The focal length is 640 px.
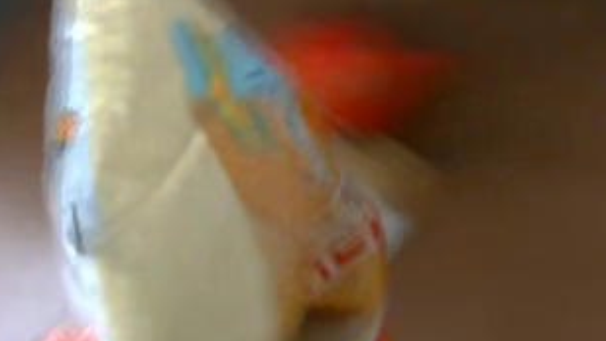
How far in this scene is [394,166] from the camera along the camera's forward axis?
14.82 inches

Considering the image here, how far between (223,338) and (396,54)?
1.105 feet

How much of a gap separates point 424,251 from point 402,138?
68mm

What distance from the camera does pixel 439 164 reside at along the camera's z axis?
364mm

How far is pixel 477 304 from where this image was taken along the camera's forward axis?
32.8 cm

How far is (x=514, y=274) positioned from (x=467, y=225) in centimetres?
3.4

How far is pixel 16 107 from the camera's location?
1.997 feet

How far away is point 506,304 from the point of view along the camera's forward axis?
0.32 m

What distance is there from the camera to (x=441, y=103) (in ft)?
1.24

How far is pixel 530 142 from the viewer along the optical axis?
0.34 m

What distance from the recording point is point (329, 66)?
380 millimetres

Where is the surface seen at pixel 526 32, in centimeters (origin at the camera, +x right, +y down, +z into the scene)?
(11.9, -7.5, 36.7)

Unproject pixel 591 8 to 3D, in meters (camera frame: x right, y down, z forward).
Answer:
(0.147, -0.083, 0.354)

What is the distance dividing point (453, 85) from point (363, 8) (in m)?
0.09

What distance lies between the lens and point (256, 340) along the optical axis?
78 millimetres

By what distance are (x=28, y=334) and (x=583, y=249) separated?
398 millimetres

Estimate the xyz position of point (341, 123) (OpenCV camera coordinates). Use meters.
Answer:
(0.020, -0.027, 0.368)
